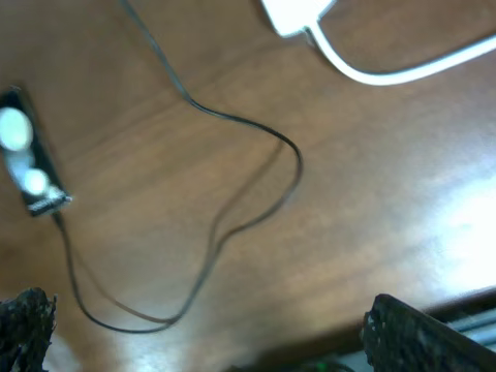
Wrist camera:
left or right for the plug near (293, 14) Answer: right
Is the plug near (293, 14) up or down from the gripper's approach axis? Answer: up
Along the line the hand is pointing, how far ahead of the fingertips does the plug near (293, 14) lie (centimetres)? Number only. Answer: 29
